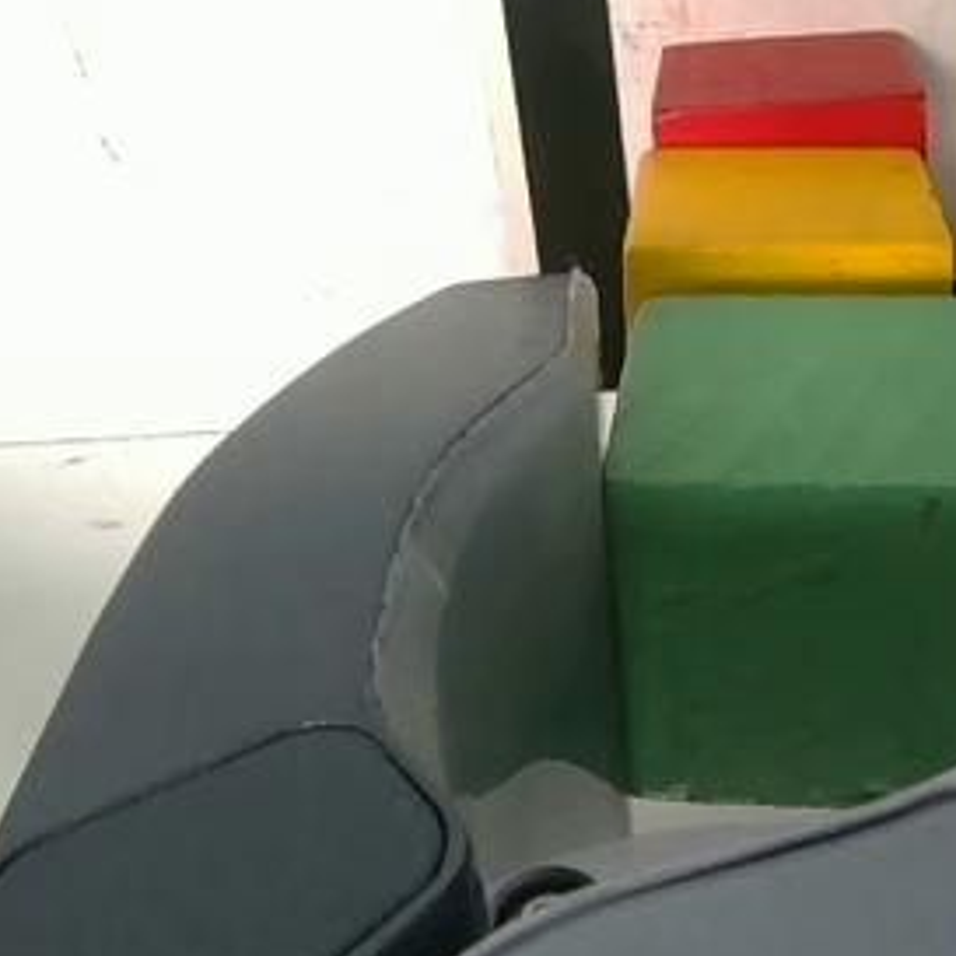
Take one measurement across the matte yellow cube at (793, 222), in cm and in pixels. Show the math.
True size ≈ 4.0 cm
Endpoints: (627, 235), (941, 211)
Apparent size = √((941 − 627)² + (235 − 211)²) = 315 px
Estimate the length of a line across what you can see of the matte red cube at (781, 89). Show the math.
True size ≈ 4.1 cm
Endpoints: (657, 86), (923, 93)
Apparent size = √((923 − 657)² + (93 − 86)²) = 266 px
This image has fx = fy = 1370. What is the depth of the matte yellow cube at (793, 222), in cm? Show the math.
Depth = focal length × true size ÷ apparent size = 1370 × 4.0 ÷ 315 = 17.4 cm
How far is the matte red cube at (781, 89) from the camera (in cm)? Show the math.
Depth = focal length × true size ÷ apparent size = 1370 × 4.1 ÷ 266 = 21.1 cm
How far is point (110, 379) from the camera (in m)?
0.276
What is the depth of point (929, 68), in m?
0.233
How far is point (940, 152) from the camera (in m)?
0.240
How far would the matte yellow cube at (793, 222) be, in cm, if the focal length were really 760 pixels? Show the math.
Depth = focal length × true size ÷ apparent size = 760 × 4.0 ÷ 315 = 9.7 cm
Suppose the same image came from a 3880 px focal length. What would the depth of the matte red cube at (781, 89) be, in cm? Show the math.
Depth = focal length × true size ÷ apparent size = 3880 × 4.1 ÷ 266 = 59.8 cm
